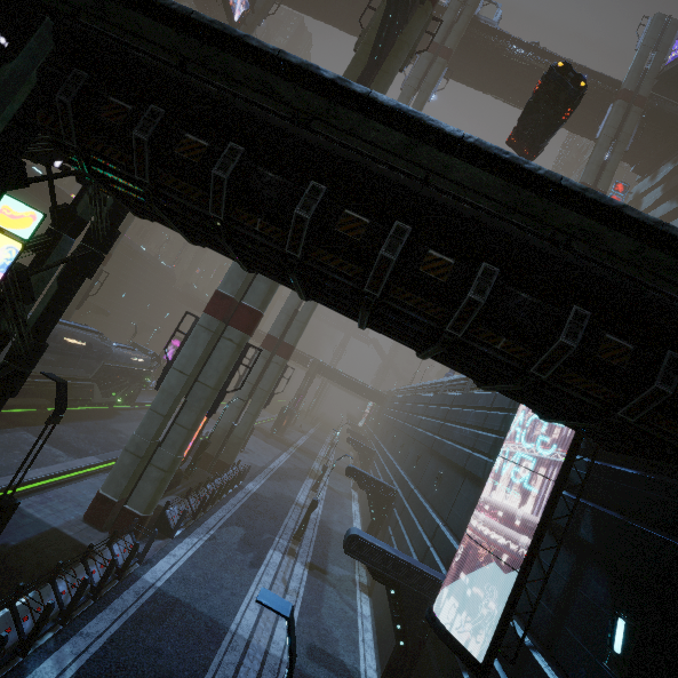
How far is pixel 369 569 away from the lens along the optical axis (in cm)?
1187

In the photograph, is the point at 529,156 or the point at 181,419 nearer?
the point at 181,419

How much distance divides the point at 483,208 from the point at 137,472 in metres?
15.6

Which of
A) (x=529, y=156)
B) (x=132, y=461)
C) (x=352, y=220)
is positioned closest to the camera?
(x=352, y=220)

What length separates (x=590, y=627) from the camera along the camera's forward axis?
657cm

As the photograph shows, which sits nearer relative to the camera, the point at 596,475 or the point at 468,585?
the point at 596,475

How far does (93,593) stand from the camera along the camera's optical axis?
10.9 m

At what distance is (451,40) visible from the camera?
29.6m

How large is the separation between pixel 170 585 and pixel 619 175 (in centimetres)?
7383

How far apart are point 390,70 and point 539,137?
24.3ft

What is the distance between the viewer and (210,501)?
19.3m

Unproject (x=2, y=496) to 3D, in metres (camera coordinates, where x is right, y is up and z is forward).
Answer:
(-8.38, -3.95, 9.29)

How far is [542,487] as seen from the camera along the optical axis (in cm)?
950

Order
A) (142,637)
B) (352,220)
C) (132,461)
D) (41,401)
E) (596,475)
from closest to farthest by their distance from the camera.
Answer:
(352,220) → (596,475) → (142,637) → (132,461) → (41,401)

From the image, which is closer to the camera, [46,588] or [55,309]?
[55,309]

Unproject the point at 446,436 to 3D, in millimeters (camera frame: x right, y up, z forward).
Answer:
(5770, -5230, 19430)

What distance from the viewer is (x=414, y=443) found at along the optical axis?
26604 mm

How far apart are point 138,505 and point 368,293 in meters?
13.8

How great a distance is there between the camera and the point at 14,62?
6203 millimetres

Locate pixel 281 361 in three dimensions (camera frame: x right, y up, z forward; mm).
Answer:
(-3982, -1629, 25683)

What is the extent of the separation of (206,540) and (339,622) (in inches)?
272

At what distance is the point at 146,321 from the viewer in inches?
2306

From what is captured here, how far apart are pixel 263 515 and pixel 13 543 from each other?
13.2 m
